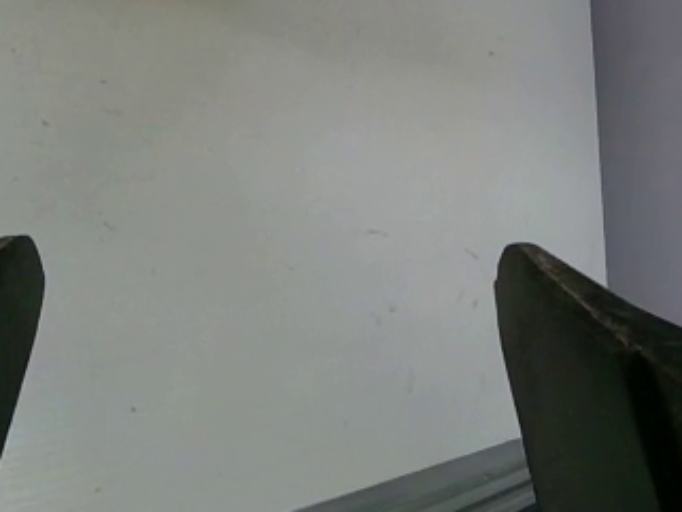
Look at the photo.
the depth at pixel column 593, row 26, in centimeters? 85.1 centimetres.
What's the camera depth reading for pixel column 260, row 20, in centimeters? 46.0 centimetres.
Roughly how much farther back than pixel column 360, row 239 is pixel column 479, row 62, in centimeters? 11.3 centimetres.
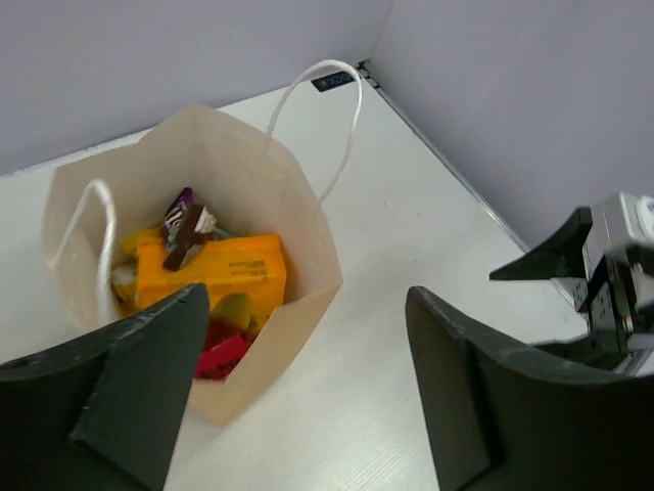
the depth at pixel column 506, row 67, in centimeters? 63.1 centimetres.
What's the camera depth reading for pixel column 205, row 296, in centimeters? 15.0 centimetres.
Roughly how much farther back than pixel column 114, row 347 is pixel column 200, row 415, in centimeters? 37.3 centimetres.
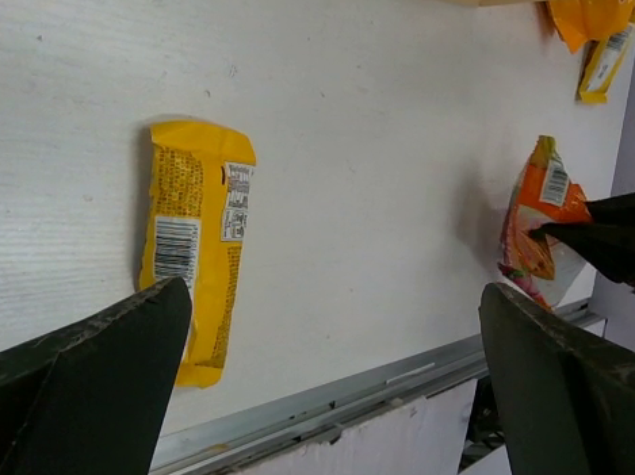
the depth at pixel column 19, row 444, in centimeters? 7.9 centimetres.
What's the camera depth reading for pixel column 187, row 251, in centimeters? 25.8 centimetres.
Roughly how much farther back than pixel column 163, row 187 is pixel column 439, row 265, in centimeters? 20.5 centimetres.
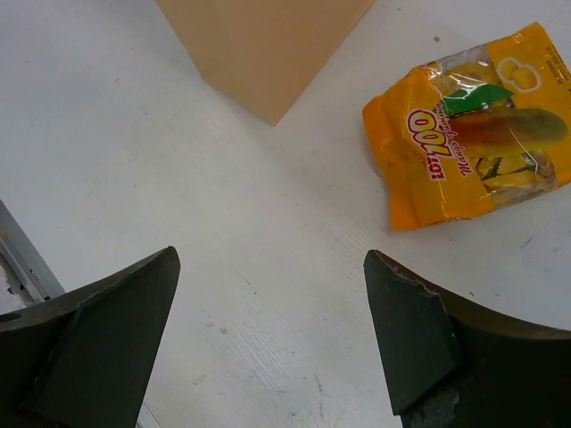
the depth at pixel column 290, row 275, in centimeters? 34.4 centimetres.
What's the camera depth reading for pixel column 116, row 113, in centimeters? 41.9 centimetres.
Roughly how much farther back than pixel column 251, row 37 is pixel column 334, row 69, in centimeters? 11.7 centimetres.
